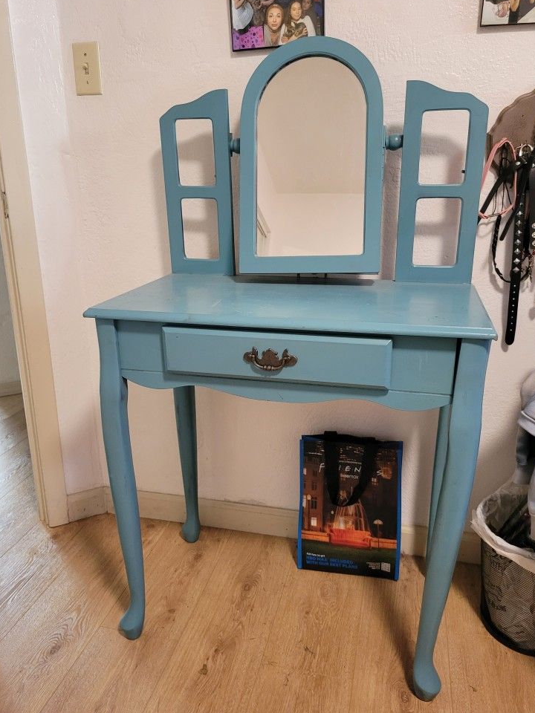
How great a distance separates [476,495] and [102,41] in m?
1.50

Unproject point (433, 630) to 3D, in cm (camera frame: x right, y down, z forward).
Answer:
(32, 53, 103)

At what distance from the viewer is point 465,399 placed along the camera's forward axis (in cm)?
88

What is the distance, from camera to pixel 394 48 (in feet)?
3.74

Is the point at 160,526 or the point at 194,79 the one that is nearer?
the point at 194,79

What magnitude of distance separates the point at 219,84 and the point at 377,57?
0.37m

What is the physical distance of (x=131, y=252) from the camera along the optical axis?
1429 millimetres

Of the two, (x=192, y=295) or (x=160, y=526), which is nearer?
(x=192, y=295)

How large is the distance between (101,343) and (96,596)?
0.72 m

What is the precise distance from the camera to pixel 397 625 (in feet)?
4.08

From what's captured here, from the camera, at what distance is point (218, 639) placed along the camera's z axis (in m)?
1.21

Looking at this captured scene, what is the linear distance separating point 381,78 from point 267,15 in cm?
29

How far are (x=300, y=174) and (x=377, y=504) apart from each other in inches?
33.5

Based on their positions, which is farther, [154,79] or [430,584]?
[154,79]

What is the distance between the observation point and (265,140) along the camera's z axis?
3.89 feet

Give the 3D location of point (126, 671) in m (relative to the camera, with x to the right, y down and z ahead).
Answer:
(-0.30, 0.68, 1.14)

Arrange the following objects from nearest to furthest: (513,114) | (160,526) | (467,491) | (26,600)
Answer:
(467,491)
(513,114)
(26,600)
(160,526)

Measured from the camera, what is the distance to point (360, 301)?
1024 mm

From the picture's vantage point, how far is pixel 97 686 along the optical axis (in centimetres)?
110

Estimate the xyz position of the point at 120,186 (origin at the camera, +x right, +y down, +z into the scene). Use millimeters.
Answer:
(-392, -453, 1385)

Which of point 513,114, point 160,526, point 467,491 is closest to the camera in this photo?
point 467,491

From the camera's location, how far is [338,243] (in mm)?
1168

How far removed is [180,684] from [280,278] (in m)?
0.92
